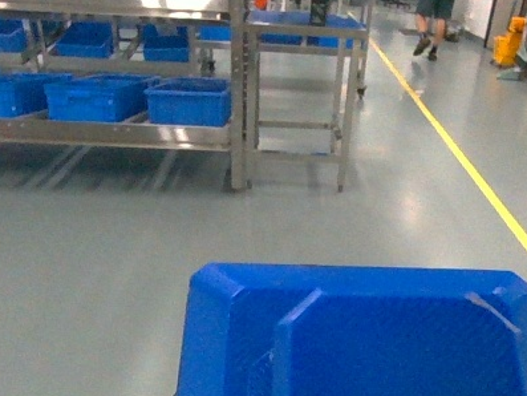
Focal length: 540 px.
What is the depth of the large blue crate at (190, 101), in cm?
239.0
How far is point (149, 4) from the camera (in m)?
2.130
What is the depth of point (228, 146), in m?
2.488
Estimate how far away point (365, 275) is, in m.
0.069
